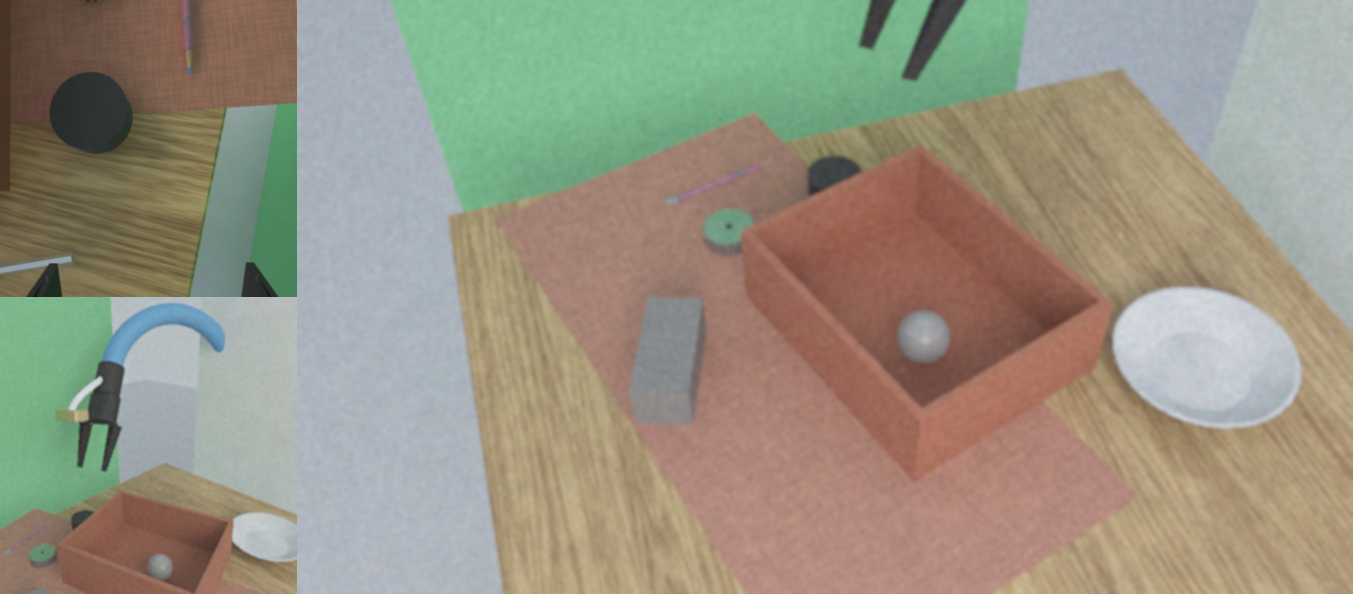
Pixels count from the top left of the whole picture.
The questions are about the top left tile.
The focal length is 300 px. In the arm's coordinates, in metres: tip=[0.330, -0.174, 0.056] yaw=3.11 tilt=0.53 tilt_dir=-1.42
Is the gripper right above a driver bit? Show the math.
Driver bit: pixel (27, 265)
Going straight down, the gripper lands at: (165, 246)
Error right in the image ≈ -0.092 m
Error up in the image ≈ -0.012 m
Image right, in the arm's axes = (cos(yaw), sin(yaw)) = (cos(3.11), sin(3.11)) = (-1.000, 0.032)
Image up, in the arm's axes = (-sin(yaw), cos(yaw)) = (-0.032, -1.000)
Move = error right · image right + error up · image up = -0.092 · (-1.000, 0.032) + (-0.012) · (-0.032, -1.000) = (0.092, 0.009) m
Goal = tip + move = (0.330, -0.174) + (0.092, 0.009) = (0.422, -0.165) m
Length of the move = √(0.092² + 0.009²) = 0.092 m
Lined up (within 0.02 m)? 0.092 ≥ 0.02, so no
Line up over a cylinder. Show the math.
Cylinder: pixel (91, 113)
Going straight down, the gripper lands at: (165, 246)
Error right in the image ≈ -0.046 m
Error up in the image ≈ 0.086 m
Image right, in the arm's axes = (cos(yaw), sin(yaw)) = (cos(3.11), sin(3.11)) = (-1.000, 0.032)
Image up, in the arm's axes = (-sin(yaw), cos(yaw)) = (-0.032, -1.000)
Move = error right · image right + error up · image up = -0.046 · (-1.000, 0.032) + 0.086 · (-0.032, -1.000) = (0.043, -0.087) m
Goal = tip + move = (0.330, -0.174) + (0.043, -0.087) = (0.373, -0.261) m
Length of the move = √(0.043² + (-0.087)²) = 0.097 m
Lined up to begin with (within 0.02 m)? 0.097 ≥ 0.02, so no
